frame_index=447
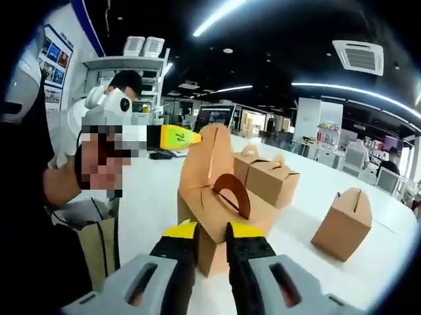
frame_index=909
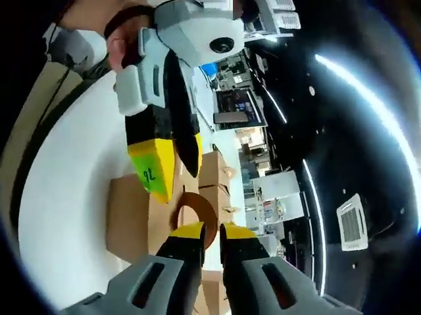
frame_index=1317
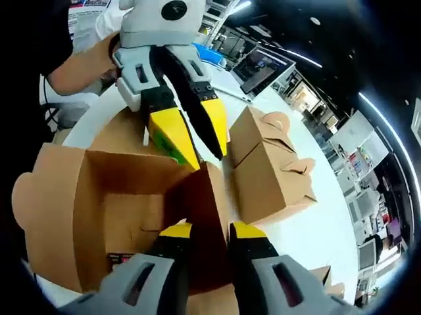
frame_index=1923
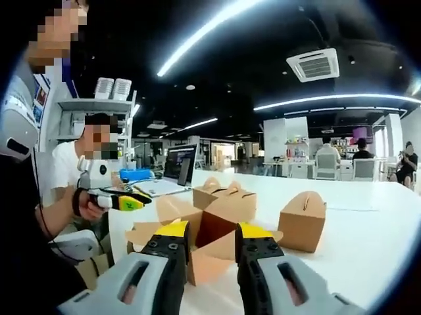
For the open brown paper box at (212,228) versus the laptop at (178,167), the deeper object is the laptop.
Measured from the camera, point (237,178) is 113.3 centimetres away.
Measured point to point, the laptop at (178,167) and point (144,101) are 381.6 centimetres apart.
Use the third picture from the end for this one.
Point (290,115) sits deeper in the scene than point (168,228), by 372.4 centimetres.
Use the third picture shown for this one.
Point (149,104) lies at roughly 8.1 centimetres from the camera.
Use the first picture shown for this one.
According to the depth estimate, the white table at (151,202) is 25.8 centimetres from the camera.
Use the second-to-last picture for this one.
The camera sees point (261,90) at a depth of 46.4 centimetres.
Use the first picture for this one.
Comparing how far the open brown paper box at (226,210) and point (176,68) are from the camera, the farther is point (176,68).
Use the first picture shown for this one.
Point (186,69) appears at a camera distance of 389.0 centimetres.
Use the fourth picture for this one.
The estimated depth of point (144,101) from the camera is 363.8 centimetres.
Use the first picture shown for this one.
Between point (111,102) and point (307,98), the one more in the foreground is point (111,102).
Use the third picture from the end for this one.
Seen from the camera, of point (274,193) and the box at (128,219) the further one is point (274,193).
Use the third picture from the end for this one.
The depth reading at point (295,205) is 340.5 centimetres.
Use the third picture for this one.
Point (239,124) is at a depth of 25.6 centimetres.
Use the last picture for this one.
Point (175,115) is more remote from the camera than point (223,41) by 334.7 centimetres.
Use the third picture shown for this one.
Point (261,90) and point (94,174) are 54.7 centimetres apart.
